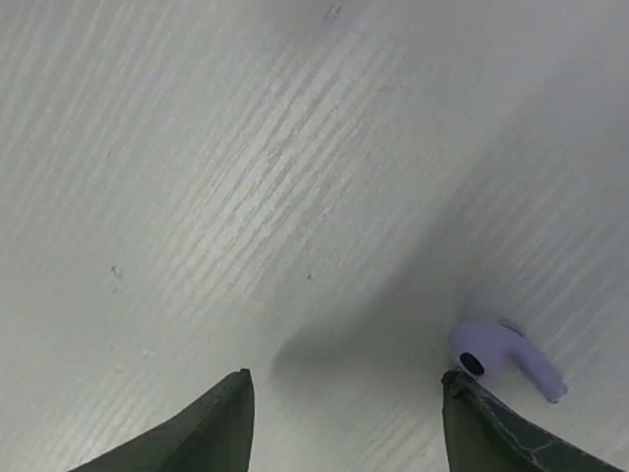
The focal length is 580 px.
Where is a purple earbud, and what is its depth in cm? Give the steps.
Location: (483, 345)
Edge pixels: (449, 339), (557, 371)
Size in the image = sqrt((557 - 449)^2 + (371 - 339)^2) = 113 px
Real size: about 2.8 cm
Distance from the camera = focal length * real size / size in the image = 580 * 2.8 / 113 = 14.4 cm
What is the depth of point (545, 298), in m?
0.139
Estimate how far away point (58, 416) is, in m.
0.183
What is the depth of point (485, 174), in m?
0.134
